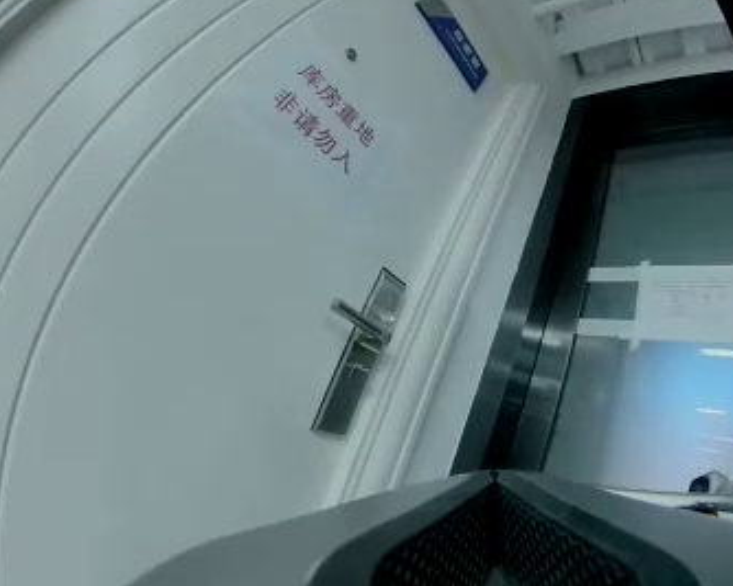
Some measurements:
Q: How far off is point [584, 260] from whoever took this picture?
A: 90.6 centimeters
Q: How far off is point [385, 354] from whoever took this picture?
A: 67.1 centimeters
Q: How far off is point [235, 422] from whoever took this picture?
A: 51.3 centimeters
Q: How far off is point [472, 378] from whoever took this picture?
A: 80.3 centimeters
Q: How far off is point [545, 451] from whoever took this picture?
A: 70.2 centimeters
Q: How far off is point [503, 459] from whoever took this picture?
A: 74.7 centimeters
